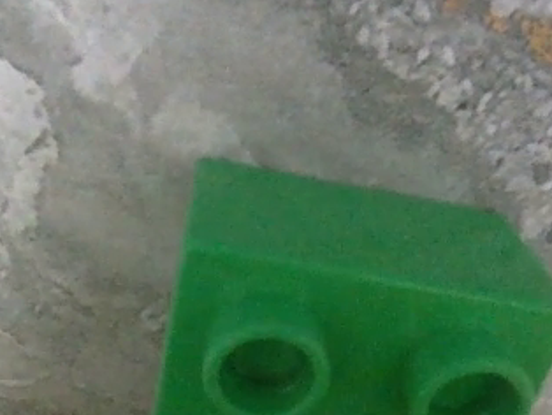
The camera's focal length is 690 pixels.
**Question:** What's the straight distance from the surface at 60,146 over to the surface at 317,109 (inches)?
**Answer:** 1 inch

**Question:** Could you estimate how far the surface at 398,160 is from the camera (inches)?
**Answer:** 3 inches

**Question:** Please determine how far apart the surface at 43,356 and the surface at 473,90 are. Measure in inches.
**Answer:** 2 inches

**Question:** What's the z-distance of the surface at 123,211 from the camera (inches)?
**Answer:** 3 inches

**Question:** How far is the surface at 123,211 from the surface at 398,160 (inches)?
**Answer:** 1 inch

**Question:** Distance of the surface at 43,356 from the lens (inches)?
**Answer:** 3 inches

